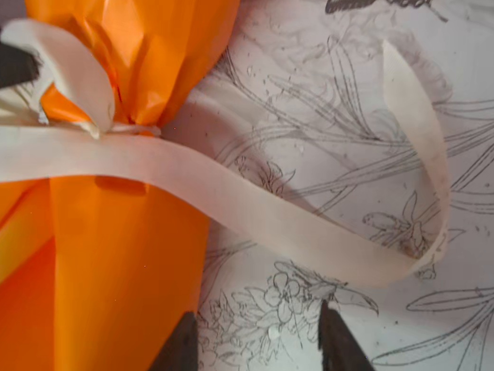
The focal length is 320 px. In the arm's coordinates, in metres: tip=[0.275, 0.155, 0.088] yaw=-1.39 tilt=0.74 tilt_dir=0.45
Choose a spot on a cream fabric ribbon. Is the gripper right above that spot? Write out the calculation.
Cream fabric ribbon: at (13, 149)
Spot straight below the gripper: (288, 285)
Gap right in the picture: about -0.112 m
Gap up in the picture: about 0.059 m
Picture right, in the arm's axes = (cos(yaw), sin(yaw)) = (cos(-1.39), sin(-1.39)) = (0.180, -0.984)
Picture up, in the arm's axes = (-sin(yaw), cos(yaw)) = (0.984, 0.180)
Move = gap right * picture right + gap up * picture up = -0.112 * (0.180, -0.984) + 0.059 * (0.984, 0.180) = (0.038, 0.121) m
Goal = tip + move = (0.275, 0.155) + (0.038, 0.121) = (0.313, 0.276) m
Length of the move = sqrt(0.038^2 + 0.121^2) = 0.127 m
Lined up (within 0.02 m)? 0.127 >= 0.02, so no
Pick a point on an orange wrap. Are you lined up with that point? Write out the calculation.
Orange wrap: at (64, 282)
Spot straight below the gripper: (288, 285)
Gap right in the picture: about -0.072 m
Gap up in the picture: about 0.009 m
Picture right, in the arm's axes = (cos(yaw), sin(yaw)) = (cos(-1.39), sin(-1.39)) = (0.180, -0.984)
Picture up, in the arm's axes = (-sin(yaw), cos(yaw)) = (0.984, 0.180)
Move = gap right * picture right + gap up * picture up = -0.072 * (0.180, -0.984) + 0.009 * (0.984, 0.180) = (-0.004, 0.072) m
Goal = tip + move = (0.275, 0.155) + (-0.004, 0.072) = (0.271, 0.227) m
Length of the move = sqrt((-0.004)^2 + 0.072^2) = 0.072 m
Lined up (within 0.02 m)? 0.072 >= 0.02, so no
